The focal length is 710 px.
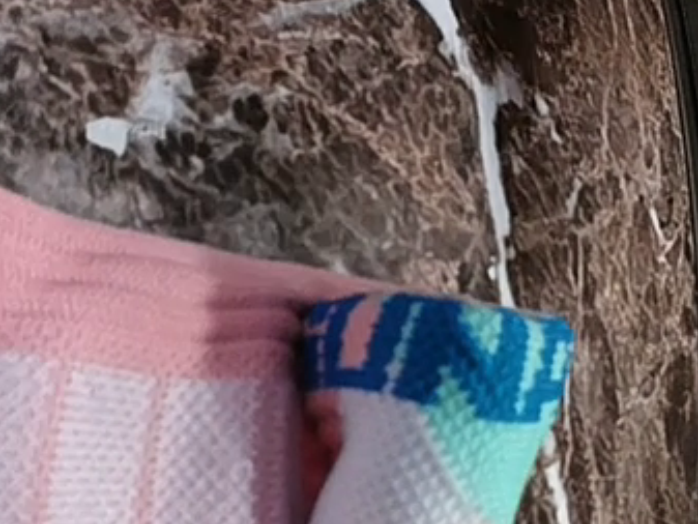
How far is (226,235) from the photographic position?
0.322ft

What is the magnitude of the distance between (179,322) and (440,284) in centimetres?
5.5

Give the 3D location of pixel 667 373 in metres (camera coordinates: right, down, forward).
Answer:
(0.087, 0.029, 0.180)

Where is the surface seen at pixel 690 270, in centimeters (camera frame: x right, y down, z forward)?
(10.2, 0.1, 19.6)

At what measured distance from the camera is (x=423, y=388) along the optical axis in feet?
0.243

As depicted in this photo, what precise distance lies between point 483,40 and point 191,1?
6.7cm

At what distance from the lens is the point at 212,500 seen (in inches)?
3.08

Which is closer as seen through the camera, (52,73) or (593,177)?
(52,73)

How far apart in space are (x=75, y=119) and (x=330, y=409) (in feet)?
0.160

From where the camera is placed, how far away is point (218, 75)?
0.100 metres

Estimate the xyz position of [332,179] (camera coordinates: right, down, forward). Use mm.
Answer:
(-3, -13, 112)

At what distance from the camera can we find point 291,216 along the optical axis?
106mm

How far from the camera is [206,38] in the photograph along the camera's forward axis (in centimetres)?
10.0

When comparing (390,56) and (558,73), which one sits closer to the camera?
(390,56)

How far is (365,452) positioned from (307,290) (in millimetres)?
28

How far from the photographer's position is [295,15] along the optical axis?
0.111 metres

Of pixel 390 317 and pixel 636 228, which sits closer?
pixel 390 317

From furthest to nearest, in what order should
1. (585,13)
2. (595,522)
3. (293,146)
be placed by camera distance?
1. (585,13)
2. (595,522)
3. (293,146)

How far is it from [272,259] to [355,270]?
0.015 meters

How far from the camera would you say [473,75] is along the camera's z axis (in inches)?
5.43

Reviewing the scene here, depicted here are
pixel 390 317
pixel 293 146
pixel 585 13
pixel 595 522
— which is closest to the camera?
pixel 390 317

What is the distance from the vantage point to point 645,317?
0.569 feet

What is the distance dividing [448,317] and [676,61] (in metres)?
0.178
